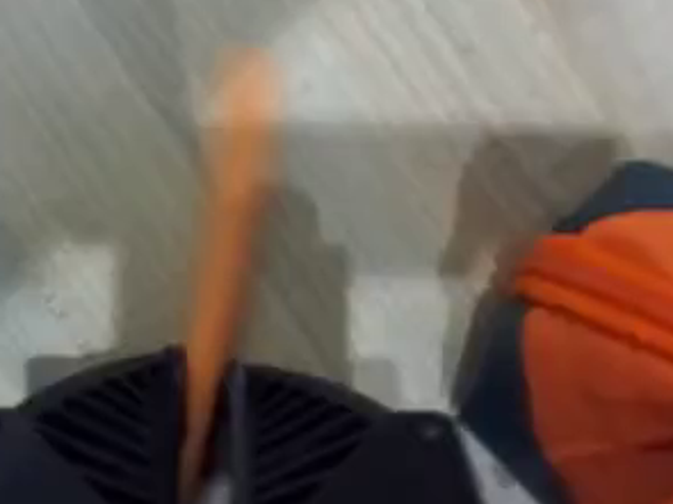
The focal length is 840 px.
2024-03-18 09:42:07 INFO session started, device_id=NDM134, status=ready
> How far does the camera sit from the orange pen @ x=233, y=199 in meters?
That's 0.205 m.
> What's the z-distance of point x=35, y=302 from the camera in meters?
It's roughly 0.199 m from the lens.
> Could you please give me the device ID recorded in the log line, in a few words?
The device ID is NDM134
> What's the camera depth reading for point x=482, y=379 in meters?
I'd estimate 0.207 m.
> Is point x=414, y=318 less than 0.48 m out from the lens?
yes
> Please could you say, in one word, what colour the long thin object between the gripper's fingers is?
Orange
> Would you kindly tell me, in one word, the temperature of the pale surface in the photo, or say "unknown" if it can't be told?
Unknown
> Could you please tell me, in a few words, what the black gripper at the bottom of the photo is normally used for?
Grasping and holding objects
